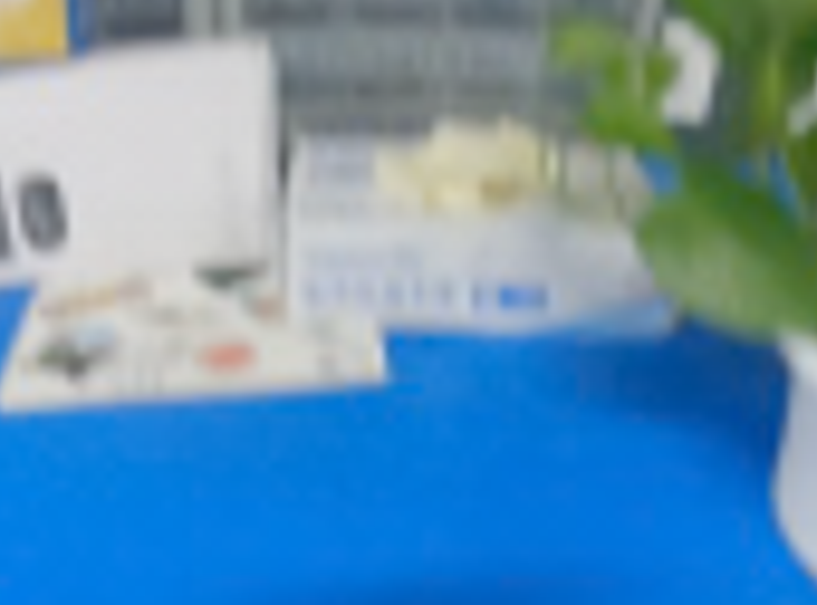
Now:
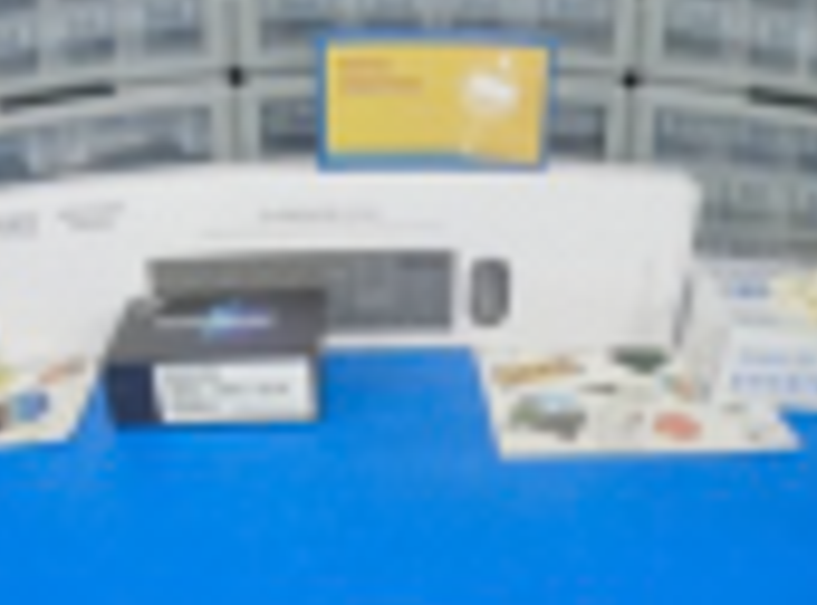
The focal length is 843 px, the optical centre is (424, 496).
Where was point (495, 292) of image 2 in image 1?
[48, 213]
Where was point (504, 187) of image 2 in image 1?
[34, 90]
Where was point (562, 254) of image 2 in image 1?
[112, 159]
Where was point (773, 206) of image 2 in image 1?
[427, 73]
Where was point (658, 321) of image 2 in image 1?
[250, 227]
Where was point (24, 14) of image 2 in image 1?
out of view
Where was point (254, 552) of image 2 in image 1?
out of view
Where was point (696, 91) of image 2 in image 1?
out of view
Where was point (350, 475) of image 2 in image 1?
out of view
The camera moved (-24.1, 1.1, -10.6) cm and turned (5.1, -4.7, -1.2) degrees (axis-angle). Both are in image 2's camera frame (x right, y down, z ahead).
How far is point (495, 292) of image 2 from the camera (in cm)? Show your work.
Match in image 1: (48, 213)
Lens distortion: too large to triangulate
Depth by eye ≈ 59.9 cm
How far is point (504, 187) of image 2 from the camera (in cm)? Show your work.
Match in image 1: (34, 90)
Lens distortion: too large to triangulate
Depth by eye ≈ 54.9 cm
